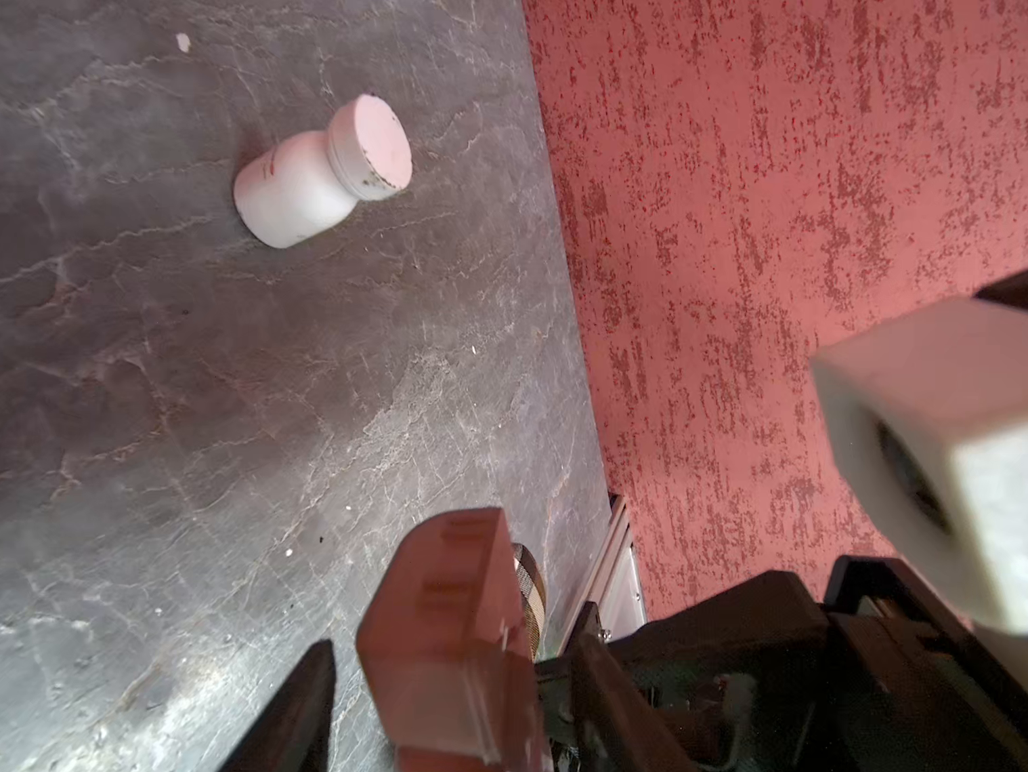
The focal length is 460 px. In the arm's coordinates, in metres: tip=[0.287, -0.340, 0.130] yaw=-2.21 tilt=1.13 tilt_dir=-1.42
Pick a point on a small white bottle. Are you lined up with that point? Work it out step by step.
Small white bottle: at (303, 186)
Where the gripper would land if lowered straight down: (165, 609)
Offset right in the picture ≈ 0.011 m
Offset up in the picture ≈ 0.146 m
Picture right, in the arm's axes = (cos(yaw), sin(yaw)) = (cos(-2.21), sin(-2.21)) = (-0.597, -0.803)
Picture up, in the arm's axes = (-sin(yaw), cos(yaw)) = (0.803, -0.597)
Move = offset right × picture right + offset up × picture up = 0.011 × (-0.597, -0.803) + 0.146 × (0.803, -0.597) = (0.111, -0.096) m
New position = tip + move = (0.287, -0.340) + (0.111, -0.096) = (0.398, -0.436) m
Distance to move = √(0.111² + (-0.096)²) = 0.147 m
Lined up (within 0.02 m)? 0.147 ≥ 0.02, so no
